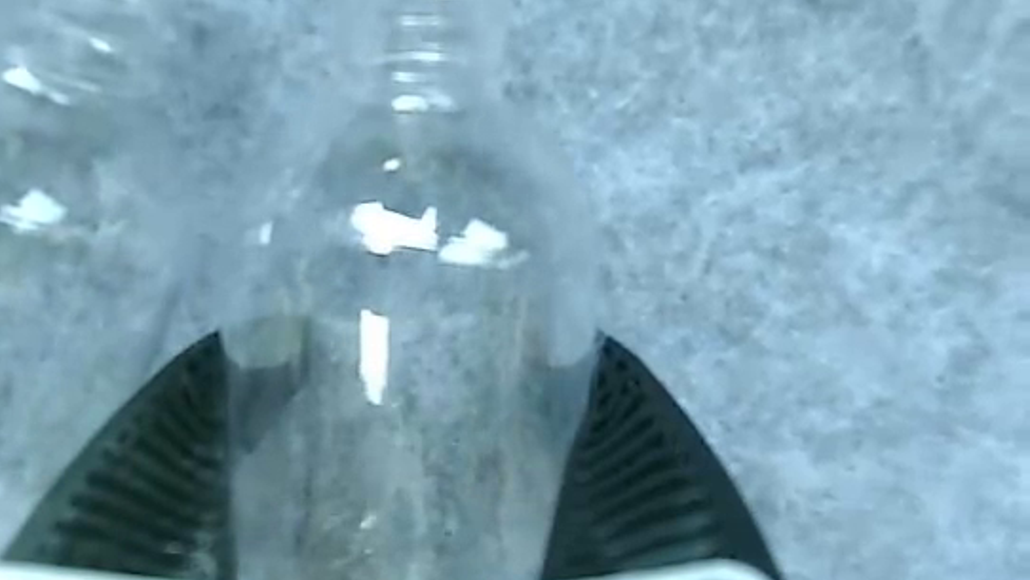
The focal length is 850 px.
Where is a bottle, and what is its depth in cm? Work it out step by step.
Pixel: (411, 343)
Edge pixels: (255, 286), (591, 286)
Size in pixels = 591 - 255 = 336 px
Actual size ≈ 4.3 cm
Depth = focal length · actual size / size in pixels = 850 · 4.3 / 336 = 10.9 cm
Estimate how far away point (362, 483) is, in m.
0.115
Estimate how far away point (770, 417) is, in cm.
12.0
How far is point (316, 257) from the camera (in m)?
0.107
